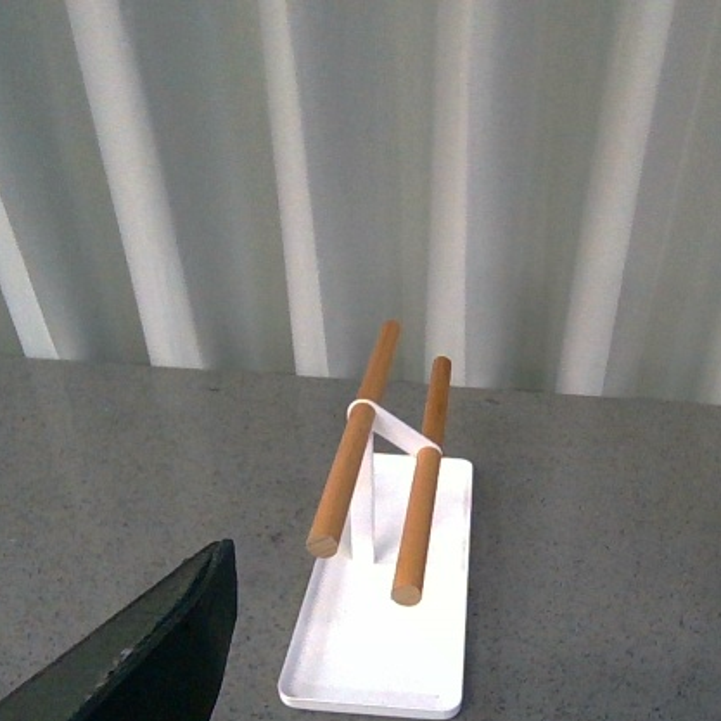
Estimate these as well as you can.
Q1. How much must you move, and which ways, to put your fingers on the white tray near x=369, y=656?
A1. 2.3 inches left, 10.5 inches down, 8.6 inches forward

